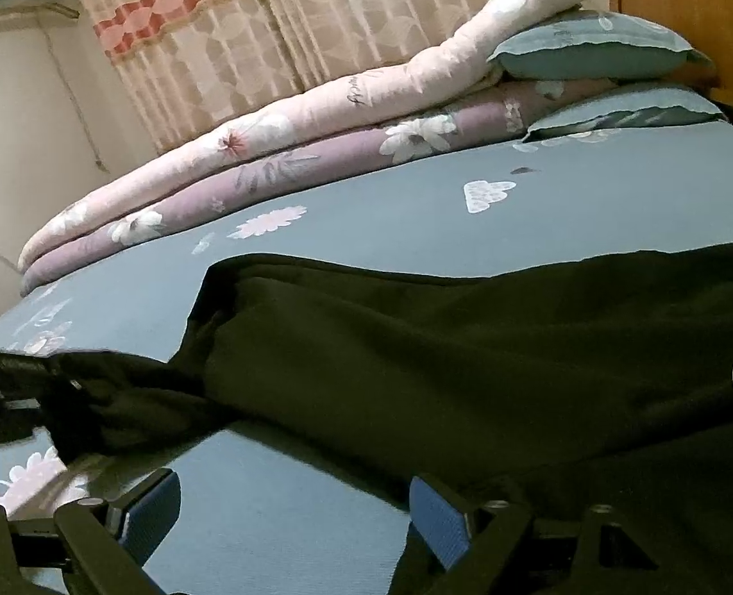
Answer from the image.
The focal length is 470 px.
1. What's the camera's distance to the spot at (18, 22)?
1: 4.3 feet
2: 6.4 feet
3: 2.0 feet
4: 2.9 feet
2
2. how far is the spot at (179, 540) from the spot at (93, 132) in real life
1: 10.2 feet
2: 2.9 feet
3: 5.4 feet
4: 1.5 feet
1
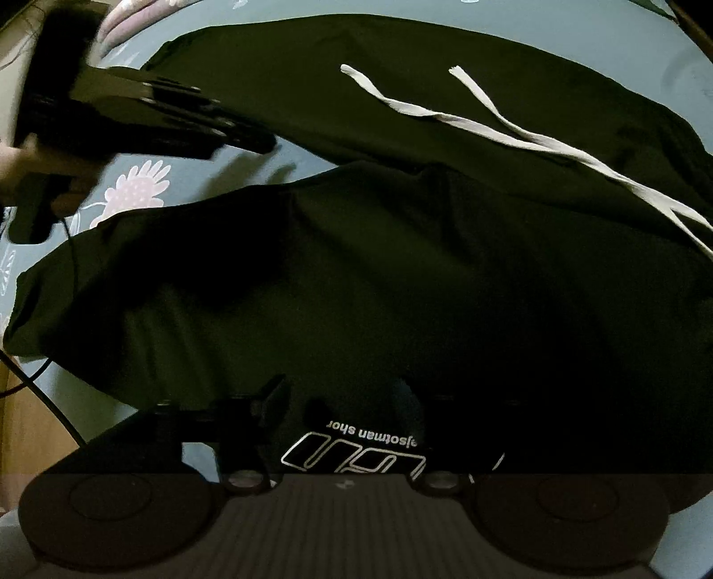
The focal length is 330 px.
3. What's the camera's distance to the spot at (277, 175)?
1: 0.8 feet
2: 1.5 feet
3: 2.7 feet
4: 4.8 feet
1
4. how far is the spot at (509, 490) from the spot at (363, 197) in real life
1: 4.8 feet
2: 0.7 feet
3: 2.5 feet
4: 1.3 feet
2
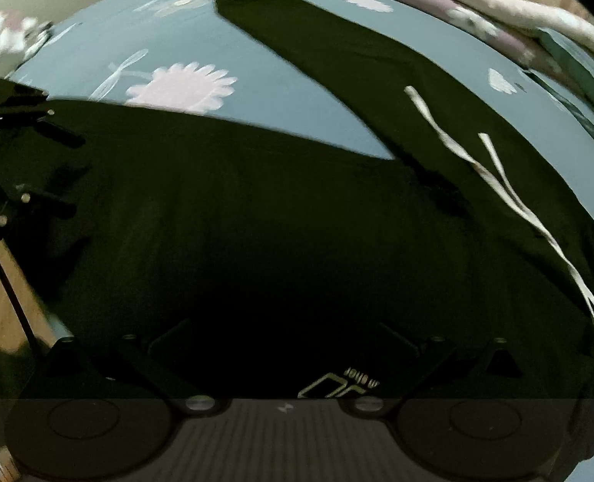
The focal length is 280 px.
5. What's the camera's distance to the spot at (426, 113)?
1: 1.0 feet
2: 0.5 feet
1
6. how far is the spot at (293, 417) from the spot at (508, 216) in real life
1: 0.5 feet
2: 1.0 feet
2
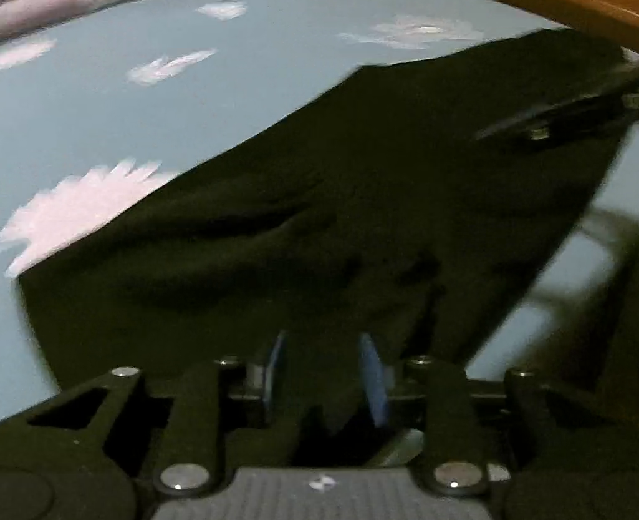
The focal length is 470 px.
7. What's the camera's distance to the spot at (396, 477)? Answer in feet.
0.2 feet
8. how far is the spot at (540, 292) from the spot at (8, 48) in real life
1: 1.8 feet
2: 3.4 feet
3: 0.9 feet
2
